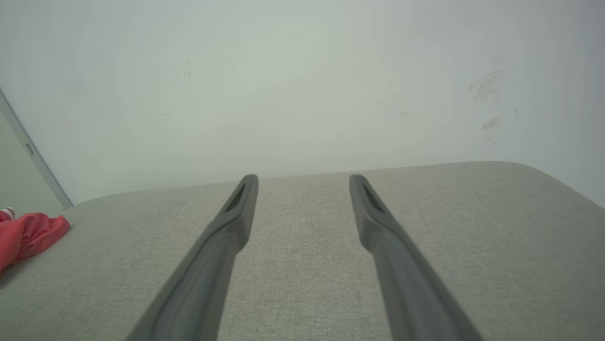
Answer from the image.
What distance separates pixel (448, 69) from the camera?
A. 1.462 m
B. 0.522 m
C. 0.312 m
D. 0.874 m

B.

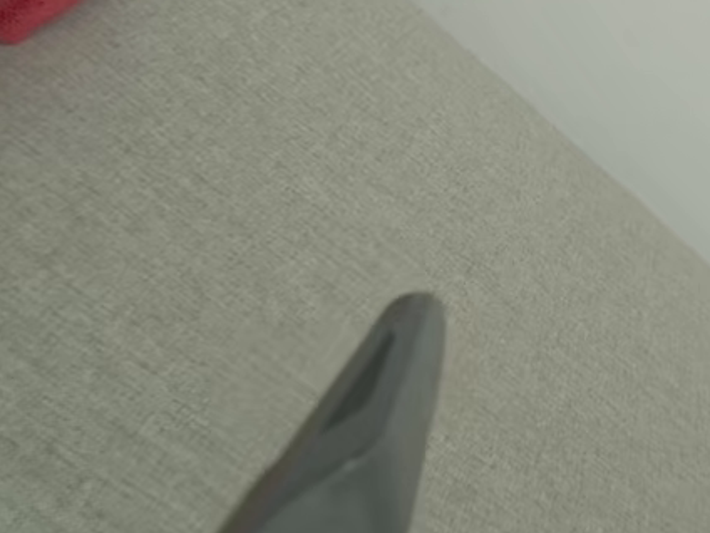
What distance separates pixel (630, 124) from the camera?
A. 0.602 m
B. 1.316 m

A.

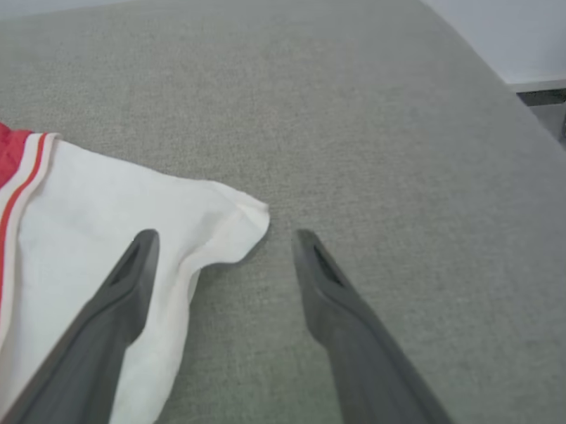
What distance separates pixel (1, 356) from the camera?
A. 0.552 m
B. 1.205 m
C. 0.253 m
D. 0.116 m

D.

